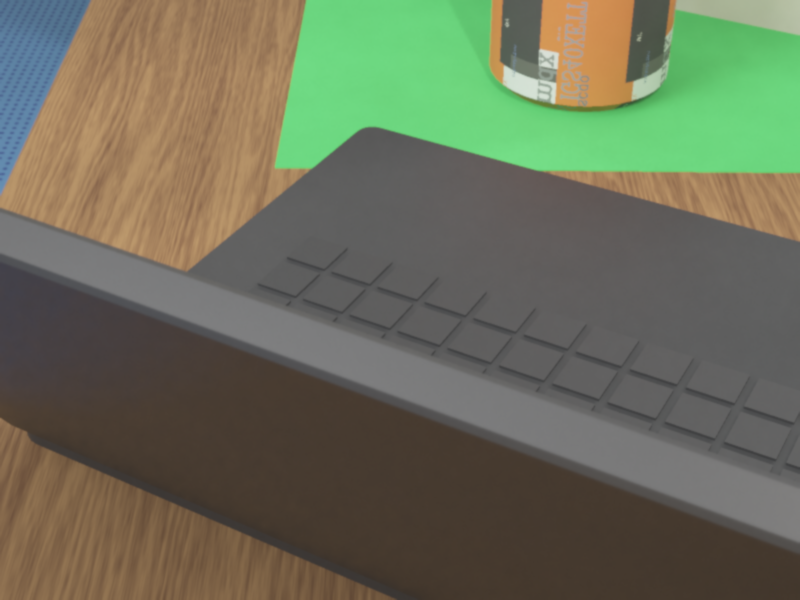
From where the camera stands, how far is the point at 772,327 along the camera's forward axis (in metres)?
0.457

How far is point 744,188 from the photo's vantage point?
1.818 ft

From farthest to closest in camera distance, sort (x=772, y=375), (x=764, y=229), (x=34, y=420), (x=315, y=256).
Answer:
1. (x=764, y=229)
2. (x=315, y=256)
3. (x=772, y=375)
4. (x=34, y=420)

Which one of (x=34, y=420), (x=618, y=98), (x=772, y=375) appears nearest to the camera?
(x=34, y=420)

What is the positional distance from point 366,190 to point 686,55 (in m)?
0.211

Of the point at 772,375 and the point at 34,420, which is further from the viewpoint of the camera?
the point at 772,375

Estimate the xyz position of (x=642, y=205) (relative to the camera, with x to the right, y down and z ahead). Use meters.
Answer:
(0.094, -0.037, 0.520)

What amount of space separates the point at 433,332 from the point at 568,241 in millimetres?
77

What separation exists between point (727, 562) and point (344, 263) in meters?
0.324

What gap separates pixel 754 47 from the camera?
0.661 metres

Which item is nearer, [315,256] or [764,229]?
[315,256]

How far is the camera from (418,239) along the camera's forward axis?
0.501 m

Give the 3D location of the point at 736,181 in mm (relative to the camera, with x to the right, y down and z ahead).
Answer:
(140, -49, 559)

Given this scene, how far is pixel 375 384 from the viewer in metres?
0.175

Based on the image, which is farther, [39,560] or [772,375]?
[772,375]

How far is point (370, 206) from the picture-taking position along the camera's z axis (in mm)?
520

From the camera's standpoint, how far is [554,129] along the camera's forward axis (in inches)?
23.39

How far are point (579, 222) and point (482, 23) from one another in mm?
208

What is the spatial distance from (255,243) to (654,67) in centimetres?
21.4

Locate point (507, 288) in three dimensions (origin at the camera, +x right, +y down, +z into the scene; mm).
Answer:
(38, -4, 475)

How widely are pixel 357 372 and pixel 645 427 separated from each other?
253 millimetres

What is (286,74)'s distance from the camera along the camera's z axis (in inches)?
25.16

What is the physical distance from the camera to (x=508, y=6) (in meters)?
0.593
